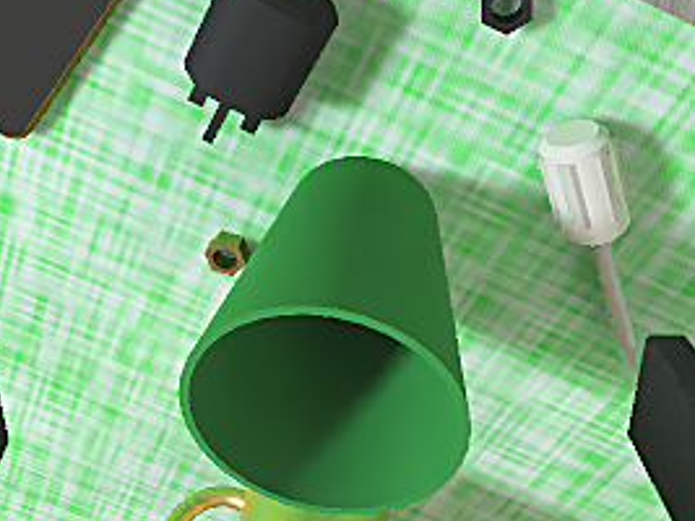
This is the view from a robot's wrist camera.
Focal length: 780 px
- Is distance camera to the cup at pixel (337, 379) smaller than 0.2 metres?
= No.
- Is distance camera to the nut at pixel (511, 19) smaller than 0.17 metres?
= No.
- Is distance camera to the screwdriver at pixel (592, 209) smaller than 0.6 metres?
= Yes.
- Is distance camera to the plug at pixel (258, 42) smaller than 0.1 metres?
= No.
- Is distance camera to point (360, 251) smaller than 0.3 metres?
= Yes.
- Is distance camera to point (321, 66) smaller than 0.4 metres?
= Yes.
